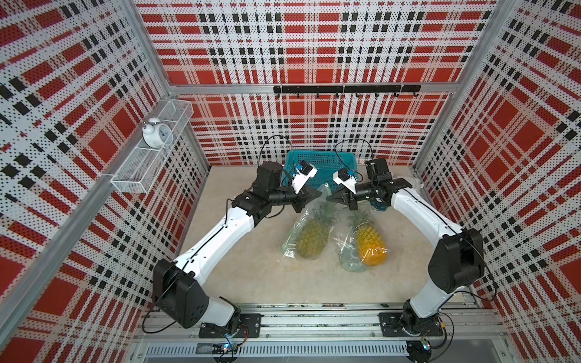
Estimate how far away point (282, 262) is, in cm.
89.5
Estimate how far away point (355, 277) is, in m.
0.865
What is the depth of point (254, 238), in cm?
95.5
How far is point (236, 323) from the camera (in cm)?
67.3
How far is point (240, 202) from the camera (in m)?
0.555
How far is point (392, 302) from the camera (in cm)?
81.1
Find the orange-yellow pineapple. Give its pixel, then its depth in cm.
(372, 245), 82.6 cm
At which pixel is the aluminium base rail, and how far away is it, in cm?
(287, 334), 74.3 cm
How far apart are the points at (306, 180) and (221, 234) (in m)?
0.274
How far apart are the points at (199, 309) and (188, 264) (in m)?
0.096
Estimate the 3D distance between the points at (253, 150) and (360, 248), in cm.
75.3
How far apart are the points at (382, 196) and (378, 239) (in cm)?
27.7
